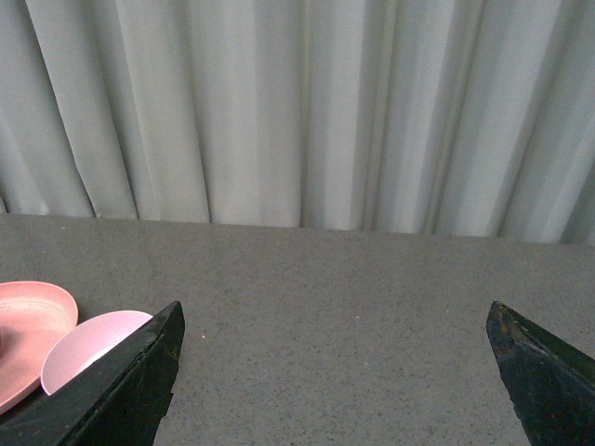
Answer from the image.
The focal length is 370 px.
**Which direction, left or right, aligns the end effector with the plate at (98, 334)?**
left

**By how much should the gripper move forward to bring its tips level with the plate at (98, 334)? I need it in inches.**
9.1 in

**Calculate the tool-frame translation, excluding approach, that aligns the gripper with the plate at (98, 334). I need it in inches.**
left: 9.5 in and down: 10.0 in

